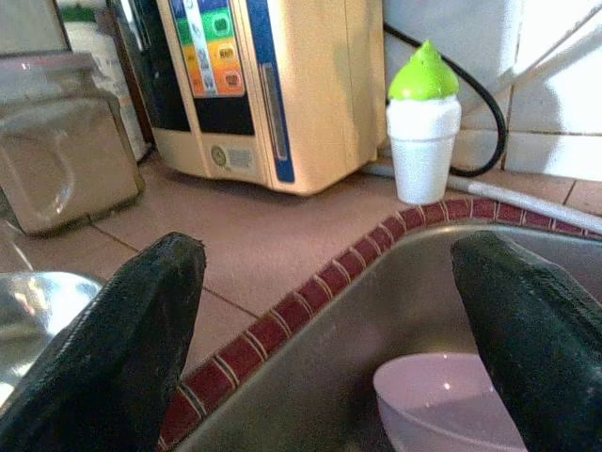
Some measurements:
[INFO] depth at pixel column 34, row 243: 13.1 inches
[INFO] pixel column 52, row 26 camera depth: 12.2 inches
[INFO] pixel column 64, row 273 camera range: 8.1 inches
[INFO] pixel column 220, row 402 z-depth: 6.7 inches
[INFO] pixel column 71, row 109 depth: 12.2 inches
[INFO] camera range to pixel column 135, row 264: 2.9 inches
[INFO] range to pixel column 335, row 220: 11.5 inches
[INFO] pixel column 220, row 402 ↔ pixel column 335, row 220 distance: 6.3 inches
